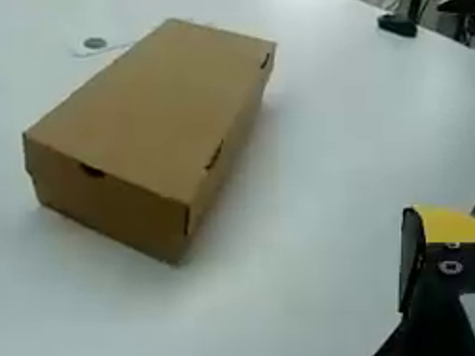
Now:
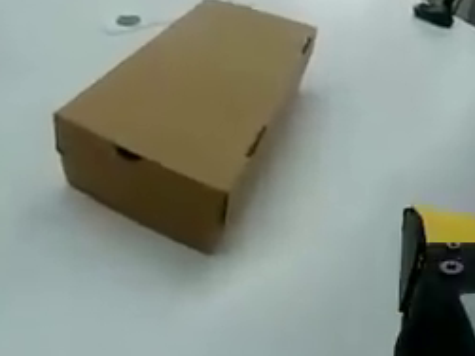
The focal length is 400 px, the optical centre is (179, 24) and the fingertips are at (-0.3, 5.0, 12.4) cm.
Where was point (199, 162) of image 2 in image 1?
[161, 176]
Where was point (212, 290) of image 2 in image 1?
[180, 299]
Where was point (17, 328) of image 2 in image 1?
out of view
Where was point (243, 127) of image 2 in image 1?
[202, 142]
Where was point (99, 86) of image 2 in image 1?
[65, 106]
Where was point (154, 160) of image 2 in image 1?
[117, 175]
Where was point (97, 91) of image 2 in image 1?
[63, 111]
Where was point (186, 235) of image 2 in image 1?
[152, 247]
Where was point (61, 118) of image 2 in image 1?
[29, 138]
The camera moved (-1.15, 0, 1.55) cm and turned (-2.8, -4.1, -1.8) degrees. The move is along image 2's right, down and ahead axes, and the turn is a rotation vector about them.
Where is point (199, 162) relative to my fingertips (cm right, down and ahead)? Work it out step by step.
Match in image 1: (161, 176)
Lens distortion: too large to triangulate
Depth ≈ 27.5 cm
Right of the camera ≈ 1.5 cm
Down from the camera ≈ 9.9 cm
From the fingertips = (right, down, depth) - fingertips = (1.5, 9.9, 27.5) - (-0.3, 5.0, 12.4) = (1.8, 4.9, 15.1) cm
Would the fingertips close on that exact spot? no
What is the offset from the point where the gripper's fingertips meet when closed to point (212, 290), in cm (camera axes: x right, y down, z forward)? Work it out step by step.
Match in image 1: (180, 299)
Lens distortion: too large to triangulate
Depth ≈ 26.3 cm
Right of the camera ≈ 2.6 cm
Down from the camera ≈ 20.8 cm
From the fingertips = (right, down, depth) - fingertips = (2.6, 20.8, 26.3) - (-0.3, 5.0, 12.4) = (2.9, 15.8, 13.9) cm
Would the fingertips close on that exact spot? no
